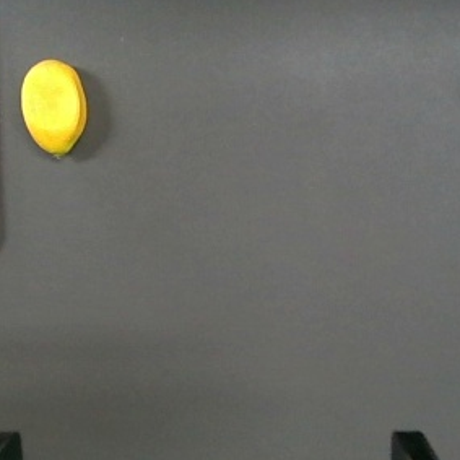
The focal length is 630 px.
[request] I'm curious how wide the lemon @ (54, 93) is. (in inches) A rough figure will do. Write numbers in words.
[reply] Two inches.
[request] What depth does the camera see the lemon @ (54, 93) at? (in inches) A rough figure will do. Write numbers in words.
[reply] Twenty-two inches.
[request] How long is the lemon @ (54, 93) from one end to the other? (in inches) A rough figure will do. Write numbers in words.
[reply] Three inches.
